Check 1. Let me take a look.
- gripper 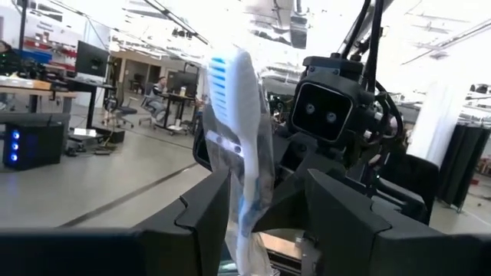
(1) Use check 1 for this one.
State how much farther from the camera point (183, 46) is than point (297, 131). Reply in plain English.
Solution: Approximately 5.42 m.
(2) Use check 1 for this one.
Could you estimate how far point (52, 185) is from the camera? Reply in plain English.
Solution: Somewhere near 2.56 m.
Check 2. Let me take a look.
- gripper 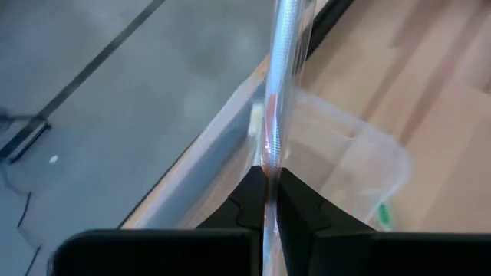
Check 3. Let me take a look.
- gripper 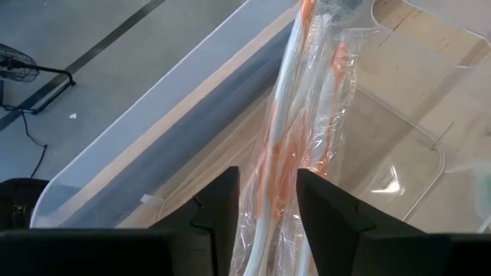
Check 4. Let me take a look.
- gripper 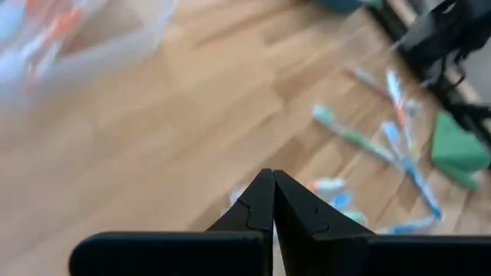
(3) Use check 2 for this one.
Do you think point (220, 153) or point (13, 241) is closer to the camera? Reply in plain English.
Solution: Point (220, 153), by the look of it.
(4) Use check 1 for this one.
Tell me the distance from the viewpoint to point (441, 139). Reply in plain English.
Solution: 4.52 m from the camera.
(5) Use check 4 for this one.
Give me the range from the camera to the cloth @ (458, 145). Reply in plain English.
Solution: Around 0.49 m.
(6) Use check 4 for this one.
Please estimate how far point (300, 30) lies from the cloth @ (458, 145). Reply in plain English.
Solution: Close to 0.39 m.
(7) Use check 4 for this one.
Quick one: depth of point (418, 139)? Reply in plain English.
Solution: 0.49 m, roughly.
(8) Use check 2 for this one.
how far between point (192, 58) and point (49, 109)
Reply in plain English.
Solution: About 0.88 m.
